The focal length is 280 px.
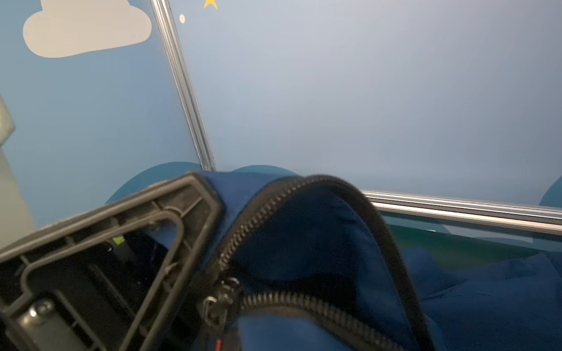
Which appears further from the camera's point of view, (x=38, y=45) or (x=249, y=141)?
(x=249, y=141)

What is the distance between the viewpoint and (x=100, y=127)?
640mm

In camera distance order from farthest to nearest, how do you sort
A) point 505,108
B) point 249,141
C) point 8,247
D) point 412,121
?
point 249,141 → point 412,121 → point 505,108 → point 8,247

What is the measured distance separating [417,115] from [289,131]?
27.7 centimetres

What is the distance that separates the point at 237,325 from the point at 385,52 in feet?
1.844

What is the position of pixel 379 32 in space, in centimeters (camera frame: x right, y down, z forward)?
(16.9, -23.8, 53.9)

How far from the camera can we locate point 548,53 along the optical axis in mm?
447

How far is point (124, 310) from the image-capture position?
9.8 centimetres

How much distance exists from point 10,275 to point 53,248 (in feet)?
0.058

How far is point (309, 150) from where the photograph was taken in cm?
72.2

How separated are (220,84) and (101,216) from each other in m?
0.739

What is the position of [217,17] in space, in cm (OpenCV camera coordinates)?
(-16.3, -36.8, 68.9)

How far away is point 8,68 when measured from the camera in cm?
48.7

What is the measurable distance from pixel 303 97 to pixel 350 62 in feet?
0.406

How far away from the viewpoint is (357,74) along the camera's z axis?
1.938 feet

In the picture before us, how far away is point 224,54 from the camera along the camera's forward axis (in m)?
0.722

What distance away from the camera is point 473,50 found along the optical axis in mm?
488

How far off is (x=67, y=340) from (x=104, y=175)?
26.88 inches

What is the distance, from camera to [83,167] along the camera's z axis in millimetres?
611

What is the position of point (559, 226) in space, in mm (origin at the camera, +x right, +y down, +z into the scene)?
(417, 75, 499)

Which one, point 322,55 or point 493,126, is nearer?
point 493,126

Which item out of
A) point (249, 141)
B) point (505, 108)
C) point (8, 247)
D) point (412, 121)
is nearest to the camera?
point (8, 247)

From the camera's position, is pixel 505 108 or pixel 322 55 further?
pixel 322 55
